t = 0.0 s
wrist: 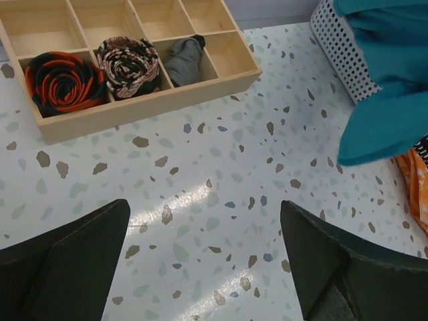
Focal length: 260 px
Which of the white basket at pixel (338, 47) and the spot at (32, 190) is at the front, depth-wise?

spot at (32, 190)

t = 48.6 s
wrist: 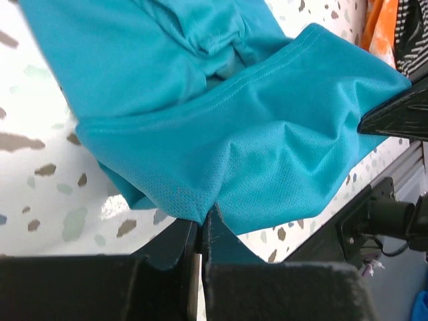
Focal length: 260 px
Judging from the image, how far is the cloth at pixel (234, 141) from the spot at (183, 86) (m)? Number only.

0.101

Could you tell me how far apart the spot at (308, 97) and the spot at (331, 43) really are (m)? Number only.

0.069

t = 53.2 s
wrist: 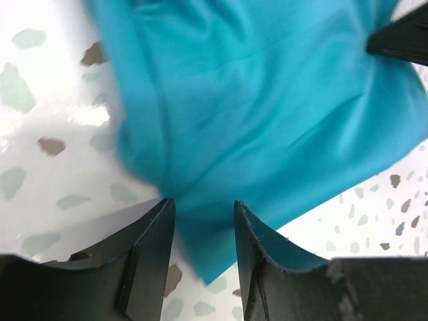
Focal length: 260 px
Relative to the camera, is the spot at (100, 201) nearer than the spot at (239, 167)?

Yes.

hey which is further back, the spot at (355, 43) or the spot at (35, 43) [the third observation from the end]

spot at (355, 43)

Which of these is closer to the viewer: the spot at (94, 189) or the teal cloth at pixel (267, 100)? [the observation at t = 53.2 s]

spot at (94, 189)

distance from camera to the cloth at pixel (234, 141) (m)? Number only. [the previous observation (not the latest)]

0.153

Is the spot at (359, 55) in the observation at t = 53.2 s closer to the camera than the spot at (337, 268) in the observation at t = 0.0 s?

No.

